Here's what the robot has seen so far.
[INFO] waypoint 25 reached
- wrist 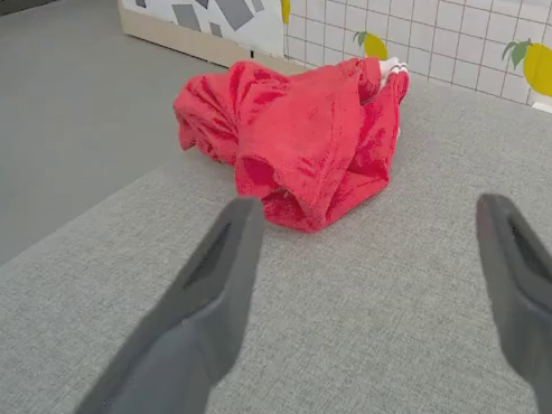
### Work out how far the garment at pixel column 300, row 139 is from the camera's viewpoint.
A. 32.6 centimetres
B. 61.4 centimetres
A

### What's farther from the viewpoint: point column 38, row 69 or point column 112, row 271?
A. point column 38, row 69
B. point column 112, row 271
A

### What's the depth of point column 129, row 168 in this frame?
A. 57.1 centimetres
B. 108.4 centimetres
B

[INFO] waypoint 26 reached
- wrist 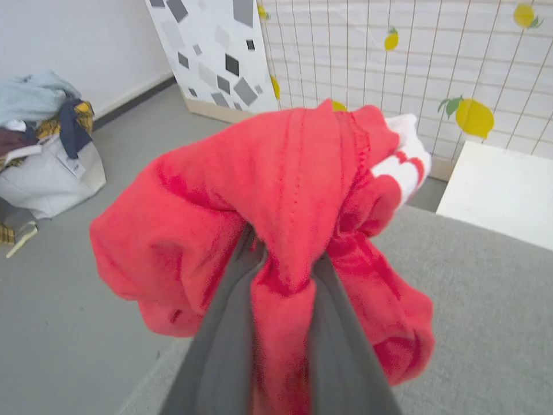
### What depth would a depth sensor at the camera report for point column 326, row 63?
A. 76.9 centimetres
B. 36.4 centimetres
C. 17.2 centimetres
A

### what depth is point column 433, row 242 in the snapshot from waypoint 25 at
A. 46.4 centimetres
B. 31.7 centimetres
B

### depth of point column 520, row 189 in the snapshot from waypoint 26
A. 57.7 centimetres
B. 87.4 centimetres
A

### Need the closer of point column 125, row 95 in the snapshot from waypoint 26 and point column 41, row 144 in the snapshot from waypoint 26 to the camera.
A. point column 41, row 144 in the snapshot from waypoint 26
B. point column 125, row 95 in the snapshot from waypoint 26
A

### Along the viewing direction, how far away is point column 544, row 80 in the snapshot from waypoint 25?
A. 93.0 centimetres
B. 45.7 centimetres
A

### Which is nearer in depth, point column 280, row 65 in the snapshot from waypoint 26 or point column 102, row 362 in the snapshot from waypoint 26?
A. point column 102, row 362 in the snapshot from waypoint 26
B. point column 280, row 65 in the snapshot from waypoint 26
A

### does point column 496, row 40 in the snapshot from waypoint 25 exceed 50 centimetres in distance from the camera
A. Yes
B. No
A

